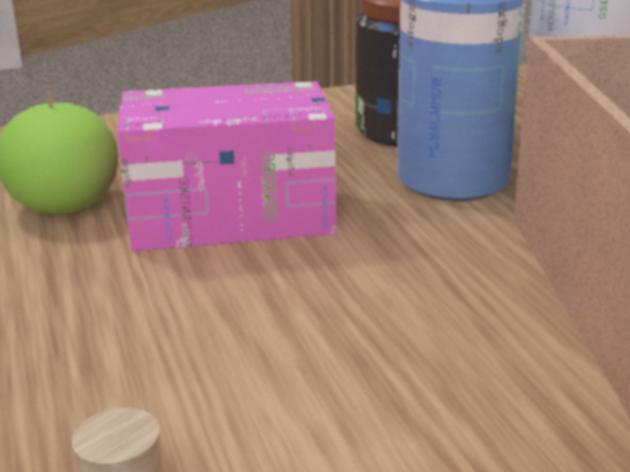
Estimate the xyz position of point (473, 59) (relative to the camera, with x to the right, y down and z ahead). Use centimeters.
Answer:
(9.7, -10.8, 54.7)

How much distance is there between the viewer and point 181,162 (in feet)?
1.72

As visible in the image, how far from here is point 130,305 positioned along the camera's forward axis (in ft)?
1.62

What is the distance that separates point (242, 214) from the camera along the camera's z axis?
1.785 feet

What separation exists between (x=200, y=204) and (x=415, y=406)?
0.19 meters

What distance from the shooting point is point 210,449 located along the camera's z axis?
1.278 ft

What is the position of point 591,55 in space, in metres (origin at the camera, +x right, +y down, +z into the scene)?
(0.162, -0.106, 0.517)

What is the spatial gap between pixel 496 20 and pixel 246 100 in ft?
0.52

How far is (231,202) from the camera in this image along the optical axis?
0.54 metres

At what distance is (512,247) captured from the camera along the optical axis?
54.1cm

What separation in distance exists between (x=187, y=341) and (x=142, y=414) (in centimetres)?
13.8

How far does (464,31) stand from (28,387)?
0.31m

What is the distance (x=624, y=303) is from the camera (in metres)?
0.40

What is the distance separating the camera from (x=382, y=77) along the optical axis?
0.66 m

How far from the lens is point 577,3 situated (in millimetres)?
565

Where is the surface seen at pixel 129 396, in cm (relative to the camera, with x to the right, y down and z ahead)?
(-8.4, 7.2, 42.3)
